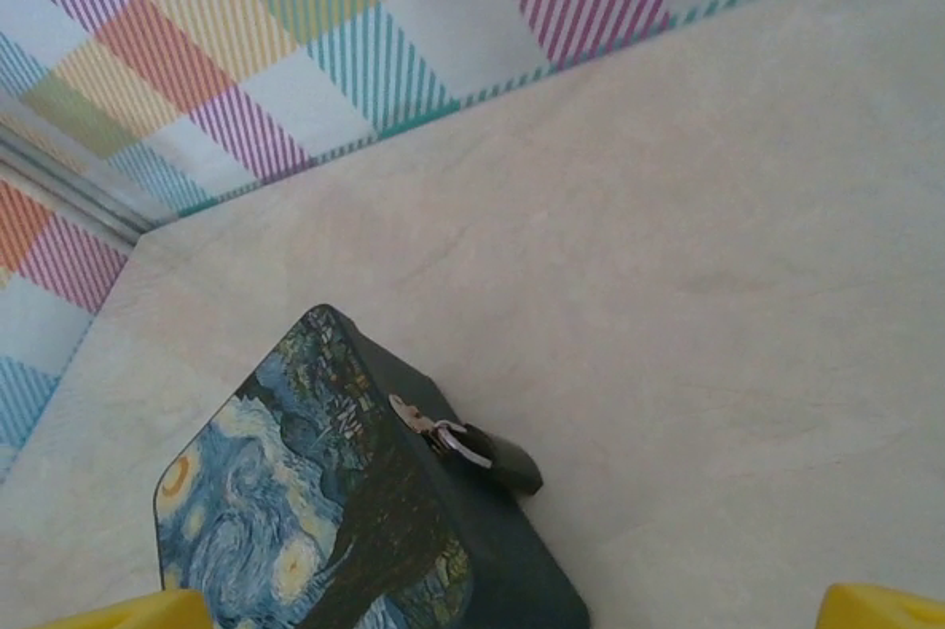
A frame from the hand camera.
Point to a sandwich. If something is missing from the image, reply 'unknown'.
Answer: unknown
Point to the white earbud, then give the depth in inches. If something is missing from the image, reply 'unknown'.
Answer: unknown
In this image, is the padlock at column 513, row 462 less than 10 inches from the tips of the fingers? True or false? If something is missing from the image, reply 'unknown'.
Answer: true
